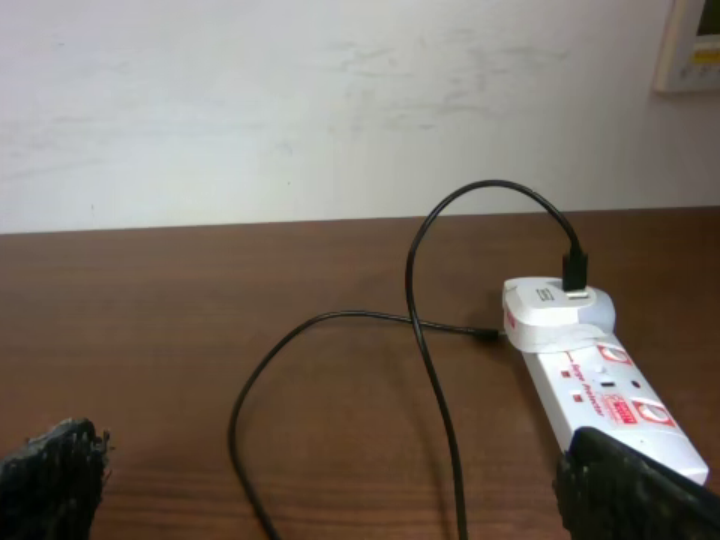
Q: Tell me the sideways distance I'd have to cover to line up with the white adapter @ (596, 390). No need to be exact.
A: Right: 0.16 m.
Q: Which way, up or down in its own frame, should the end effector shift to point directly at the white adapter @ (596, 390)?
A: Down.
